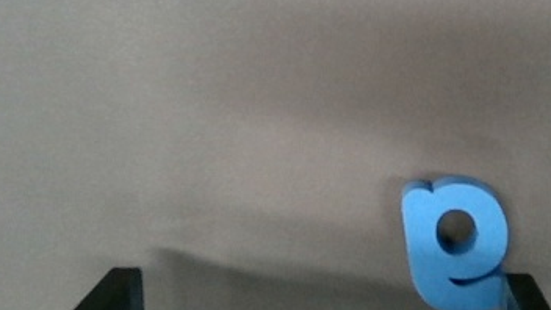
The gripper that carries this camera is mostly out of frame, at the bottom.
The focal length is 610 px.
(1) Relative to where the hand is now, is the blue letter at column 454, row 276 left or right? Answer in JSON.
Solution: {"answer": "right"}
